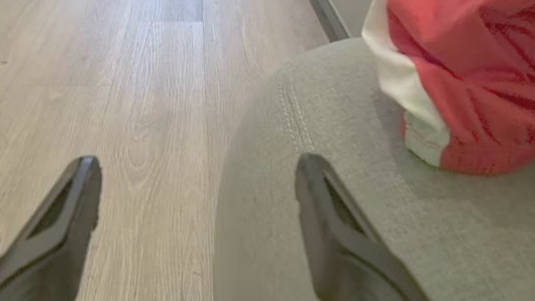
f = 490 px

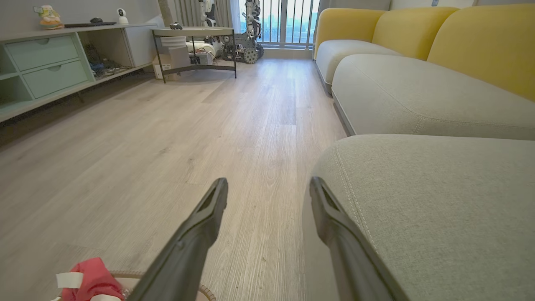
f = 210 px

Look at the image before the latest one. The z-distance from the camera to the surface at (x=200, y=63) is 1.02 meters.
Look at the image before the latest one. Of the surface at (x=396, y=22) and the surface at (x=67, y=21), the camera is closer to the surface at (x=396, y=22).
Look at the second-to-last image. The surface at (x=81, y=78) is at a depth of 0.94 meters.
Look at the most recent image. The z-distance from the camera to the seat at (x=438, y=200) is 0.26 meters.
